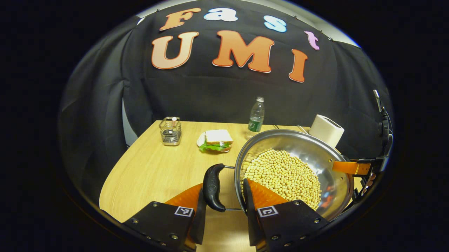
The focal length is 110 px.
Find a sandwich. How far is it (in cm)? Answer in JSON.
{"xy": [215, 138], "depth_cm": 43.1}
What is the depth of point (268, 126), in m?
0.686
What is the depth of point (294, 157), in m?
0.254
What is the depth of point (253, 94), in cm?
66.6
